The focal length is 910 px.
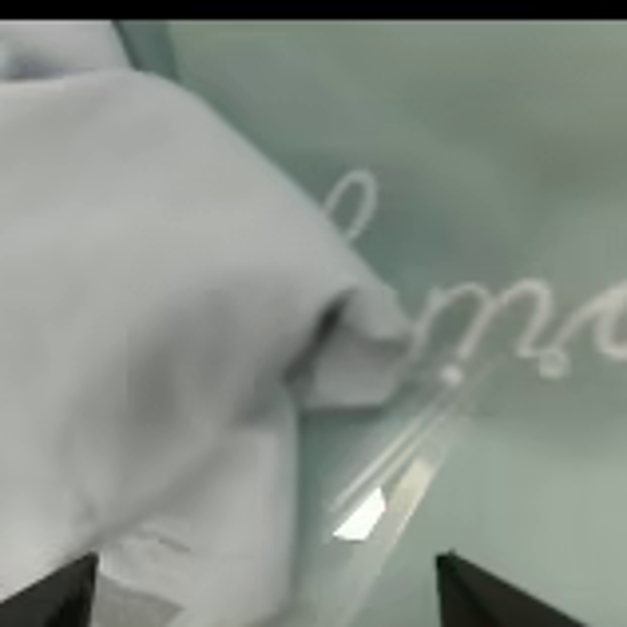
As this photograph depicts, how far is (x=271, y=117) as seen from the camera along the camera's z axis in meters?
0.194

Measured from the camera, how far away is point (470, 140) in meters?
0.174

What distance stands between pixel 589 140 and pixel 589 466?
6.5 cm

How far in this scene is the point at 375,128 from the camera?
18.3 centimetres

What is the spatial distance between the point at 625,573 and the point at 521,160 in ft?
0.288

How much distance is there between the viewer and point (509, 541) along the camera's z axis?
0.660 ft

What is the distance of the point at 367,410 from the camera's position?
209 mm

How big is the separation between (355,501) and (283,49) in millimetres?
105

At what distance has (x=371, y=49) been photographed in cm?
17.7

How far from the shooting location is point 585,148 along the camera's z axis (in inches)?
6.45

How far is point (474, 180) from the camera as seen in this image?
0.578 feet

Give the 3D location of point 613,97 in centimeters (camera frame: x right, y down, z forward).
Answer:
(4.9, -3.5, 15.8)

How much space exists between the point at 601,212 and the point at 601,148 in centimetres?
1.1

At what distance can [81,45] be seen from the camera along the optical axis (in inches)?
8.22

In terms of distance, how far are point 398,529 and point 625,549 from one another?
0.172 ft

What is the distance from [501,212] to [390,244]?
0.025 meters

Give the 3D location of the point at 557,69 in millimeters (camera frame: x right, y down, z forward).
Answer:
(41, -41, 161)

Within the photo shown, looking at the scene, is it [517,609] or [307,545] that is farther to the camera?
[307,545]

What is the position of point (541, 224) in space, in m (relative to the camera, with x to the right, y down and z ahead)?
(0.042, -0.016, 0.173)
